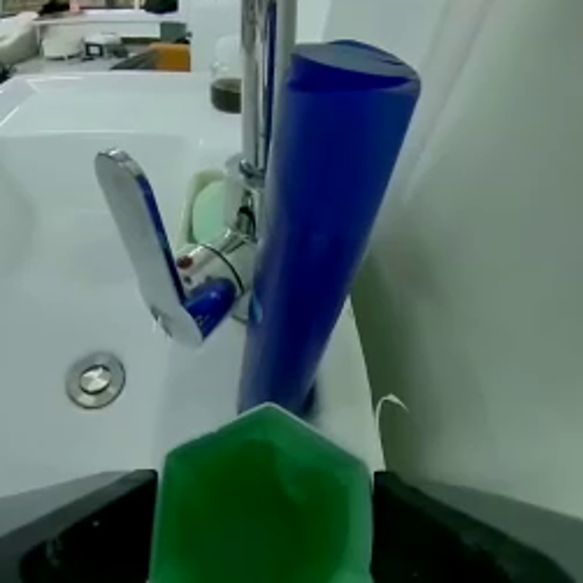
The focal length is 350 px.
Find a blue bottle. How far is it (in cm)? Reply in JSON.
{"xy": [349, 96], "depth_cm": 5.8}
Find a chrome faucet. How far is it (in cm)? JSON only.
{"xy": [196, 289], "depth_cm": 16.5}
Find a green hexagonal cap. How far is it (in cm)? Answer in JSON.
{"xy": [263, 542], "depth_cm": 6.7}
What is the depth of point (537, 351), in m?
0.20
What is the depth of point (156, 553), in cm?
6.5
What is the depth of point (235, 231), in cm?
19.0
